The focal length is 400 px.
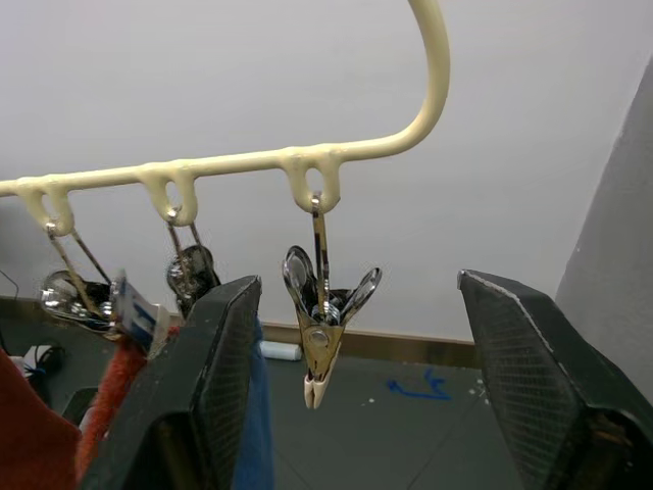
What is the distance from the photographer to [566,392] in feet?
0.205

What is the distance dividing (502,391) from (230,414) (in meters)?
0.055

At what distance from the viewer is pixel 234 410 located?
0.252 feet

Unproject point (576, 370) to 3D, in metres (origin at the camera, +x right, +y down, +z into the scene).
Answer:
(0.040, 0.020, 0.064)

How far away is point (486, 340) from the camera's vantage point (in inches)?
3.63

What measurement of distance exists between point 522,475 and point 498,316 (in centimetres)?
3.0

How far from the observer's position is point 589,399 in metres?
0.060

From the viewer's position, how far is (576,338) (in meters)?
0.069

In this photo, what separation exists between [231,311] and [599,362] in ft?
0.215

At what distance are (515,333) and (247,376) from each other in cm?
5.7

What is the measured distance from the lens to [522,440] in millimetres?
74

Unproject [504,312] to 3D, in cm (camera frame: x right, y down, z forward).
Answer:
(3.7, 1.4, 8.3)

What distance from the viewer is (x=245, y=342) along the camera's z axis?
0.087m

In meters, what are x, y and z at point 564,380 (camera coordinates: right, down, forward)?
(0.038, 0.022, 0.063)

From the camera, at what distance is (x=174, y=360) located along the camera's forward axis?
67 mm

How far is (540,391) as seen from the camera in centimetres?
6.9
